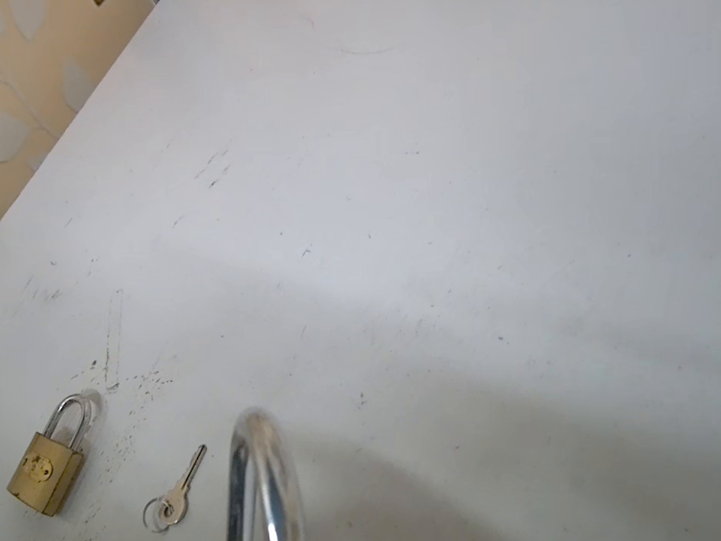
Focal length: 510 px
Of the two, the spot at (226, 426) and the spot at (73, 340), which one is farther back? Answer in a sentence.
The spot at (73, 340) is further.

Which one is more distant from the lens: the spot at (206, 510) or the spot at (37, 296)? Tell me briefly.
Looks like the spot at (37, 296).

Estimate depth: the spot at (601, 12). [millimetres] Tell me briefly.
About 342mm from the camera.

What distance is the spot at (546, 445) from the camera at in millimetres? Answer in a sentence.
I'd say 217mm.

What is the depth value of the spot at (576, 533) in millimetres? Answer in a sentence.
It's 197mm away.

